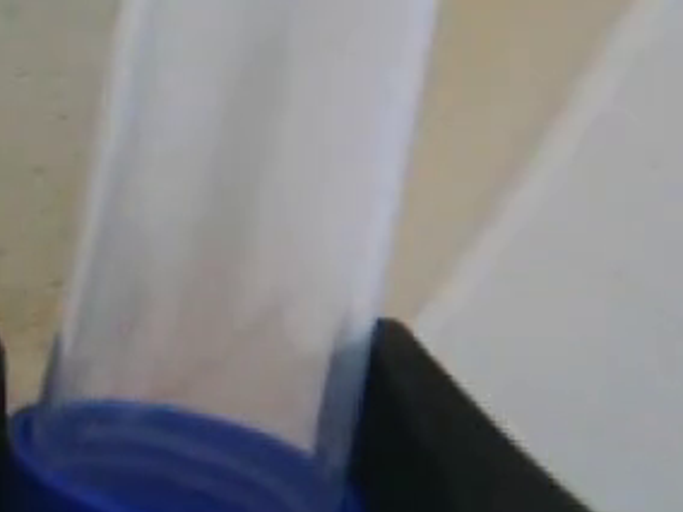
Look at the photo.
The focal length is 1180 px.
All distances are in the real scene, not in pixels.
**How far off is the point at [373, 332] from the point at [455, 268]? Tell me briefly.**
18.6 cm or so.

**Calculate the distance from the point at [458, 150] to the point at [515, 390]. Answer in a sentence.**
I get 6.3 cm.

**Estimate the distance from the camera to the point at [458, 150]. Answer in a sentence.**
It's 29.3 cm away.

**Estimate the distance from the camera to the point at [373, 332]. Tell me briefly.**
11.8 cm.

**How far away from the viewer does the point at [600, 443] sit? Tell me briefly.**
About 31.5 cm.

